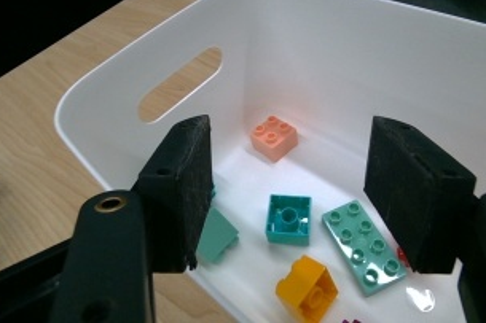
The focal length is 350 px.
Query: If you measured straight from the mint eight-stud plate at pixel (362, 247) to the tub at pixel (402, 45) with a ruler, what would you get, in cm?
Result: 14.2 cm
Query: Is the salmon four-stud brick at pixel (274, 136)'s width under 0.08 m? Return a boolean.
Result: true
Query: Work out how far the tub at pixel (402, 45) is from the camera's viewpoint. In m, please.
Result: 0.215 m
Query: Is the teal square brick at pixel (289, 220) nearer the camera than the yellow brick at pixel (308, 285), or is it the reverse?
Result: the yellow brick
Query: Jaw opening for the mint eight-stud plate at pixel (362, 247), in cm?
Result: 3.1 cm
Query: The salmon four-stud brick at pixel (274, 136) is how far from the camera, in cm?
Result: 30.6 cm
